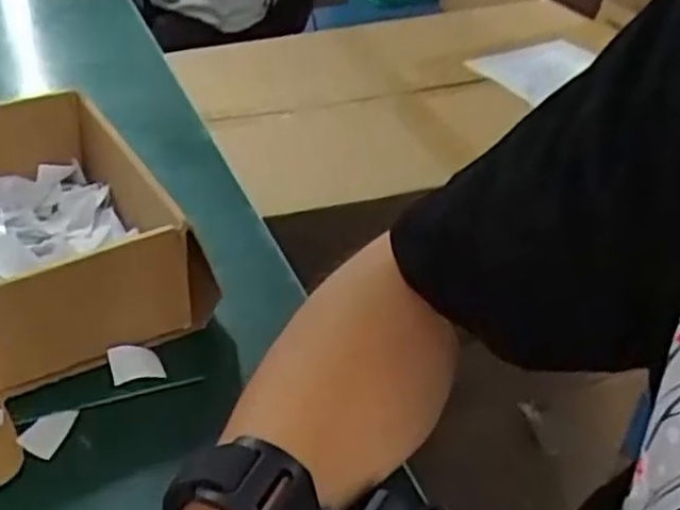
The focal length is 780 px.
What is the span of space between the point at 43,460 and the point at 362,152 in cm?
57.1

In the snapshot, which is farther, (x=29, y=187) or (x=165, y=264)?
(x=29, y=187)

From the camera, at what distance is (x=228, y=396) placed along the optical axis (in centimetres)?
40.8

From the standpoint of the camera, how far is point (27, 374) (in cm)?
39.1

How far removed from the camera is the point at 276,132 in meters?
0.832

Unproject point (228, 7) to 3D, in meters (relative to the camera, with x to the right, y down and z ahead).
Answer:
(-0.185, -0.405, 1.261)

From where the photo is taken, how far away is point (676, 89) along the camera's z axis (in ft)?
0.875

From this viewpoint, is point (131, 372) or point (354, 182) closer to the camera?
point (131, 372)

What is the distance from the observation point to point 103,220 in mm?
489

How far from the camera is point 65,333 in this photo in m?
0.390

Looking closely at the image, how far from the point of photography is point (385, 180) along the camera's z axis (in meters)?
0.885

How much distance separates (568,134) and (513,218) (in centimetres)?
3.9

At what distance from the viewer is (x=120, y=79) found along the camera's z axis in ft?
2.375

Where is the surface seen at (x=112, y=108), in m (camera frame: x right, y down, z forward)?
(-0.205, -0.133, 0.679)

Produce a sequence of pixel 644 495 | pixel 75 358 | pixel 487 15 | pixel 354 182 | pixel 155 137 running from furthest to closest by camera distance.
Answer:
pixel 487 15 → pixel 354 182 → pixel 155 137 → pixel 75 358 → pixel 644 495

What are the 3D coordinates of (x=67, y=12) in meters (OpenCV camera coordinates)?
(-0.325, -0.291, 0.891)

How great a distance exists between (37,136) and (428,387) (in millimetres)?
333

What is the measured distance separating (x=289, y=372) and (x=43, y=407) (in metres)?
0.132

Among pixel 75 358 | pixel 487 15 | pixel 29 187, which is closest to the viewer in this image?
pixel 75 358

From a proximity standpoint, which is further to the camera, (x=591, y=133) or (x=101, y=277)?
(x=101, y=277)

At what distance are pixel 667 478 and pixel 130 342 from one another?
0.267 metres

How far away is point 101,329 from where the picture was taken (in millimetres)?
403

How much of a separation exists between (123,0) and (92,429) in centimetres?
65.9
